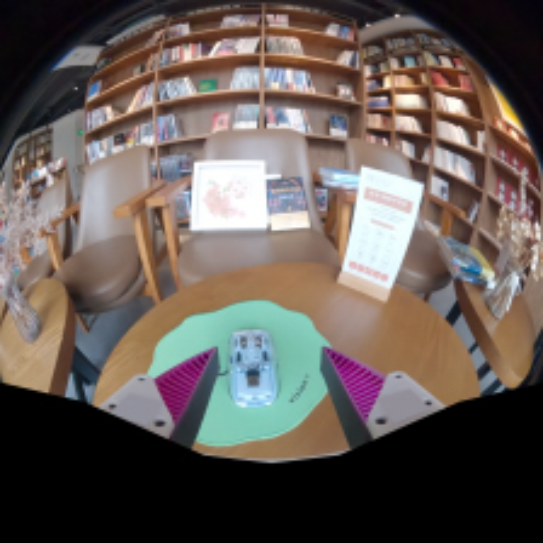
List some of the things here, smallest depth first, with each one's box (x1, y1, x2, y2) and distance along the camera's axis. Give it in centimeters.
- green mouse pad: [148, 301, 330, 446]; 28.2 cm
- white menu sign: [337, 167, 424, 301]; 29.2 cm
- brown leather chair: [347, 138, 451, 296]; 61.4 cm
- brown leather chair: [51, 145, 165, 313]; 64.5 cm
- white framed picture: [189, 160, 267, 230]; 78.7 cm
- brown leather chair: [167, 128, 339, 286]; 82.1 cm
- dark blue book: [330, 114, 347, 136]; 149.1 cm

